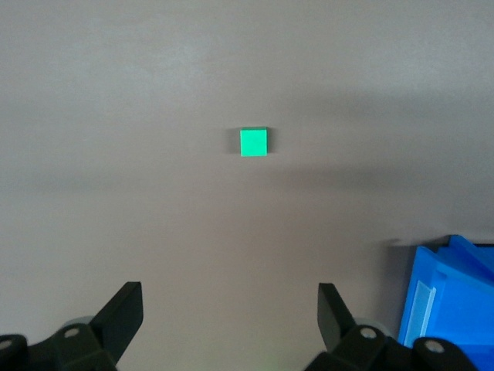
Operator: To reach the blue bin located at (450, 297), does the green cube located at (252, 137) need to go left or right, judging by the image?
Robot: right
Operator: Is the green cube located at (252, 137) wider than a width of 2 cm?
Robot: yes
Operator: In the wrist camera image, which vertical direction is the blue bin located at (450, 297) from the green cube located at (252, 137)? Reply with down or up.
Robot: down
